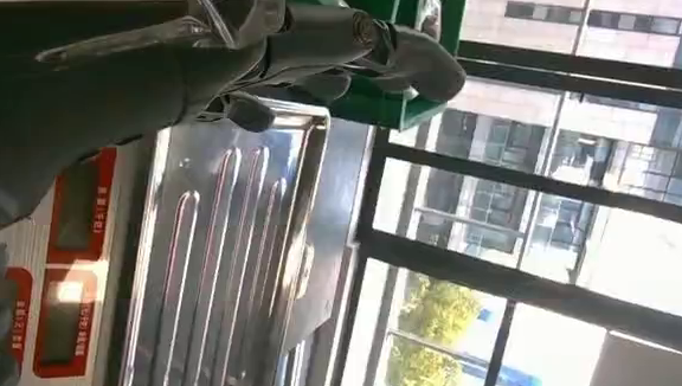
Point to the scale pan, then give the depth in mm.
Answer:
(225,281), 428 mm

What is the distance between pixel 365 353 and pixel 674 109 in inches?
82.40

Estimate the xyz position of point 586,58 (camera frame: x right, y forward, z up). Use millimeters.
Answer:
(1261, 2673, 692)

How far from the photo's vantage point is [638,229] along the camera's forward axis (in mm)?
2478

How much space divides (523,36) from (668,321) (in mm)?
1599

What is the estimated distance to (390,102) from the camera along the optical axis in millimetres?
651

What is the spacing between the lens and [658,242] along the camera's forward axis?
2432 millimetres

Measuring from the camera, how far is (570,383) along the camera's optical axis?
8.480 ft

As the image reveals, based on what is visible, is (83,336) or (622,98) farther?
(622,98)

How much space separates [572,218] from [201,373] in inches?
100.39

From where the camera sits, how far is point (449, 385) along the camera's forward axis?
9.519 ft

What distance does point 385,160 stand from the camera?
3.102 metres

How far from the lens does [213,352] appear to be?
1.437 ft

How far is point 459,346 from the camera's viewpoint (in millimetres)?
2883

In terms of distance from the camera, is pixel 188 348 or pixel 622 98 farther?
pixel 622 98

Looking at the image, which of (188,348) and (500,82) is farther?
(500,82)

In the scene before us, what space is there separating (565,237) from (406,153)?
3.179 feet

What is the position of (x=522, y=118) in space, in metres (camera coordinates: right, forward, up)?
(0.978, 2.804, 0.399)
